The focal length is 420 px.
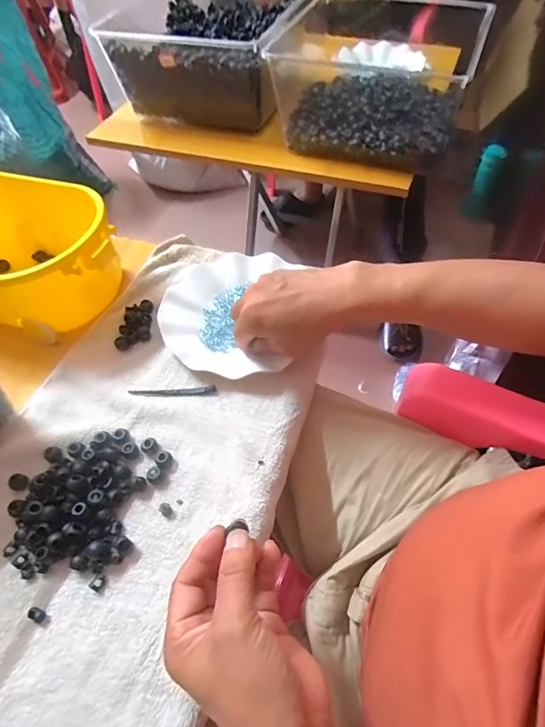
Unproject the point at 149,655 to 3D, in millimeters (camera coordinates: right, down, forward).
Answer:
(-91, 219, 311)

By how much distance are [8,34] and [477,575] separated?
1588mm

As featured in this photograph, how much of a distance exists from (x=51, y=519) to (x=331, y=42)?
1139mm

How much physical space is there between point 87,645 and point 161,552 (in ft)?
0.27

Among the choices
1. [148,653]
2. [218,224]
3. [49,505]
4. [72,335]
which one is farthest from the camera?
[218,224]

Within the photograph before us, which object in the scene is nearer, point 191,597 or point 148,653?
point 191,597

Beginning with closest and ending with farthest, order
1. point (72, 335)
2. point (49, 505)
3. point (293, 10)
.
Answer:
point (49, 505) < point (72, 335) < point (293, 10)

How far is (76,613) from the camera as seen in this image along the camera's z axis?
335mm

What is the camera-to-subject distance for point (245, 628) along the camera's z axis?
0.752 ft

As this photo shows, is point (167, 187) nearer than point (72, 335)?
No

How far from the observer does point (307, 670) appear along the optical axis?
0.25m

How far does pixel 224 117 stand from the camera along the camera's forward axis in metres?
0.79

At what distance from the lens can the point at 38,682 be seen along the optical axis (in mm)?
309

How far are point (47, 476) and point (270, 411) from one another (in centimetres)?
20.7

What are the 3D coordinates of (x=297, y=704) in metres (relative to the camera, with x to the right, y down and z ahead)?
(0.013, 0.184, 0.216)

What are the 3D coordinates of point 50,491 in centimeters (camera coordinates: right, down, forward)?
(-19.0, 11.2, 37.4)

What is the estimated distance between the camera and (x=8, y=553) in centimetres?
36.5

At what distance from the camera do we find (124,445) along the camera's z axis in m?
0.41

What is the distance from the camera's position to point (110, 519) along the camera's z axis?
1.217 feet

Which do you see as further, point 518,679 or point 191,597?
point 191,597

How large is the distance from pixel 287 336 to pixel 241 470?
0.437 feet

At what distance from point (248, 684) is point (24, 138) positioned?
159.9cm

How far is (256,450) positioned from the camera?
15.96 inches
